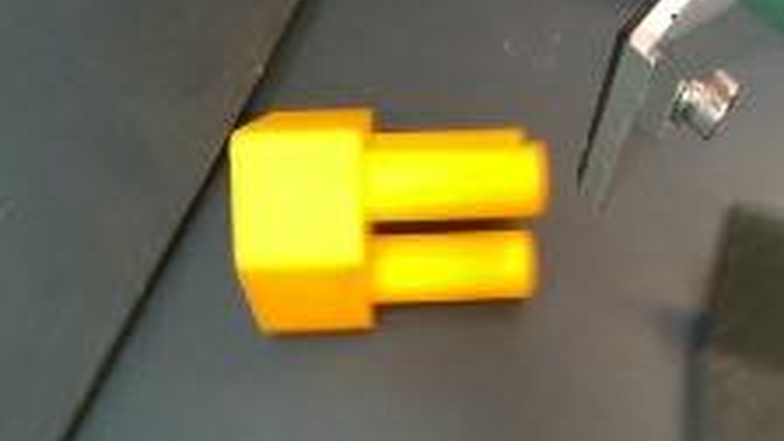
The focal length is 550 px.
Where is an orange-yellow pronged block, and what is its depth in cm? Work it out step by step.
Pixel: (313, 190)
Edges: (236, 225), (540, 211)
Size in pixels = sqrt((540 - 236)^2 + (225 - 211)^2) = 304 px
True size: about 9.9 cm
Depth = focal length * true size / size in pixels = 550 * 9.9 / 304 = 17.9 cm
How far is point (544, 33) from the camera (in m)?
0.279
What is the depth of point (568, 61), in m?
0.269
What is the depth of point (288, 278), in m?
0.178
